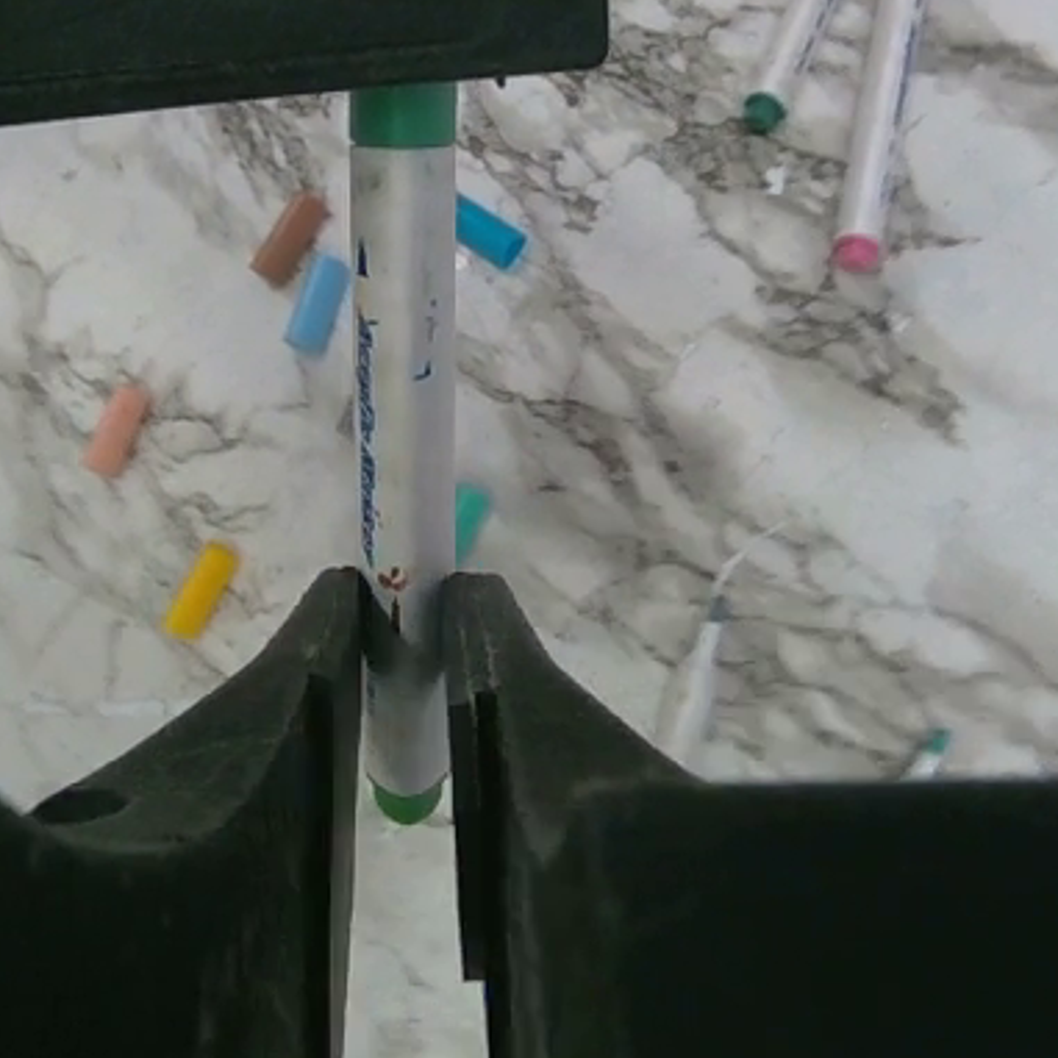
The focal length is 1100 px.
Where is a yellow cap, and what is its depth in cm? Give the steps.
Position in the image: (192, 603)
Opposite edges: (177, 638), (226, 544)
Size in pixels = sqrt((226 - 177)^2 + (638 - 544)^2) = 106 px
Real size: about 3.3 cm
Depth = focal length * real size / size in pixels = 1100 * 3.3 / 106 = 34.2 cm
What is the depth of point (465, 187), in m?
0.35
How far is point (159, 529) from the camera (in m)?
0.36
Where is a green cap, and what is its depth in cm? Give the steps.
Position in the image: (409, 115)
Opposite edges: (351, 116), (454, 116)
Size in pixels = 454 - 351 = 103 px
Real size: about 1.3 cm
Depth = focal length * real size / size in pixels = 1100 * 1.3 / 103 = 13.9 cm
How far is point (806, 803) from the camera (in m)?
0.03
